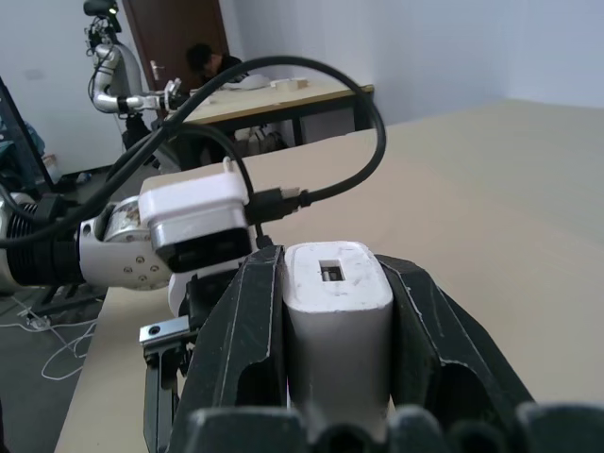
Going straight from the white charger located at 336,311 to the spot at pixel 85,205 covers 16.2 centimetres.
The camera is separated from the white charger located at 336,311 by 7.0 centimetres.
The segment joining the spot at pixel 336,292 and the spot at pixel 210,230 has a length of 10.5 centimetres.
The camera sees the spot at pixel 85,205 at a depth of 18.4 centimetres.
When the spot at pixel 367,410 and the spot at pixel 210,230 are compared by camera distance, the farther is the spot at pixel 210,230.
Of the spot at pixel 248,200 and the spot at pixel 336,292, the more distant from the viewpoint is the spot at pixel 248,200.
